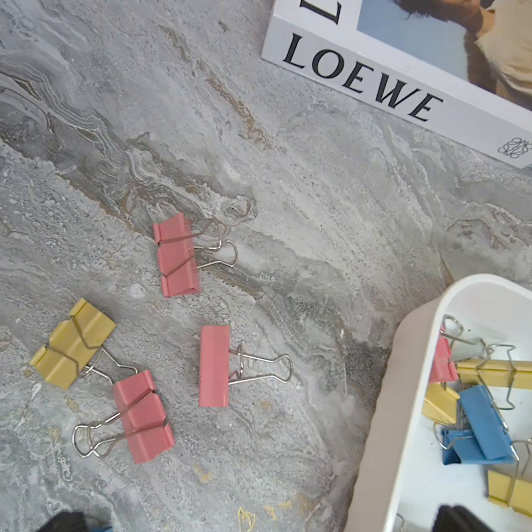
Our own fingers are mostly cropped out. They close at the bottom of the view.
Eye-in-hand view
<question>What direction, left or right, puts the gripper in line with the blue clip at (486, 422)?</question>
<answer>The answer is right.</answer>
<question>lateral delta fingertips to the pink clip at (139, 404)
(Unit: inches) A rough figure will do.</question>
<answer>Something like 3 in left.</answer>
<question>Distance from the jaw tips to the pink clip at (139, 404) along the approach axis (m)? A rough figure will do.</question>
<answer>0.12 m in the pointing direction.</answer>
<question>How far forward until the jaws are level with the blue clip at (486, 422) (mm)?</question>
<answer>Still 153 mm.</answer>
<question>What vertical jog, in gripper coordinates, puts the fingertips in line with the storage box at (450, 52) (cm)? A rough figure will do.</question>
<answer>You'd move 13 cm up.</answer>
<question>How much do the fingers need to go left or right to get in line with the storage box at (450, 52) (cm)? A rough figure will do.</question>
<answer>16 cm right, more or less.</answer>
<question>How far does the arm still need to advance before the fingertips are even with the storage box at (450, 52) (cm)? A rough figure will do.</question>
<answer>I'd say 30 cm.</answer>
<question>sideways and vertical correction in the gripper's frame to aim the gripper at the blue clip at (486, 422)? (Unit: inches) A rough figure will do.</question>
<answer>It's 7 in right and 4 in down.</answer>
